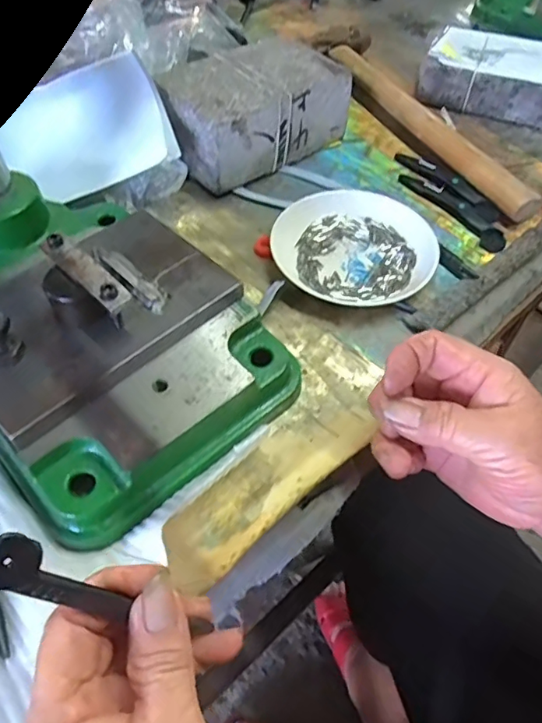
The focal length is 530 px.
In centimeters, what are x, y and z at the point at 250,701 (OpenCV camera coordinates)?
(-2.6, 43.4, 68.0)

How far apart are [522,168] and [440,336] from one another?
293 millimetres

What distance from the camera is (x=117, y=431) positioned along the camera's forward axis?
0.878ft

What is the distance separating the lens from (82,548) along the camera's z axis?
0.266 meters

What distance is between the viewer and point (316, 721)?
67.0cm

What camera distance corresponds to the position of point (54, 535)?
10.49 inches

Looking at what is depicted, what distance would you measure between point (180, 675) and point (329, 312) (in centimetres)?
23.9

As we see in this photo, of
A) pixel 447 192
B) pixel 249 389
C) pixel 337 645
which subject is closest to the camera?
pixel 249 389

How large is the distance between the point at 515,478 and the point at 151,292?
21.1cm

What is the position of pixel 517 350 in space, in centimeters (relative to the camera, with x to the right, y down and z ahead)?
(48.7, -2.1, 105.3)

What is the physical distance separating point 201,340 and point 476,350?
145mm

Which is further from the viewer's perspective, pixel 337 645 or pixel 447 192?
pixel 337 645

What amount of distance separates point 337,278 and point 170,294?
13.1 cm

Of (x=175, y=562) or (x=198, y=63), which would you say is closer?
(x=175, y=562)

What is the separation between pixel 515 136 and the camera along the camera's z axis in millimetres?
496

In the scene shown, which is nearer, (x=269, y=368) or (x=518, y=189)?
(x=269, y=368)

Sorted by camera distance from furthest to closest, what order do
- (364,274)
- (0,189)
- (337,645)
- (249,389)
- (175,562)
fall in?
(337,645)
(364,274)
(0,189)
(249,389)
(175,562)

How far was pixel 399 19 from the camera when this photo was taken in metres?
0.640

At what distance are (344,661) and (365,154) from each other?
59.2 centimetres

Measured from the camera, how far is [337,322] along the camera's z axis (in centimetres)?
35.9

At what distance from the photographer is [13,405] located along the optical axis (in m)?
0.261

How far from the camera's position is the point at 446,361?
26.4cm

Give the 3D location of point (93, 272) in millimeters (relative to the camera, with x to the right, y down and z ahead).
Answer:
(-93, -47, 280)
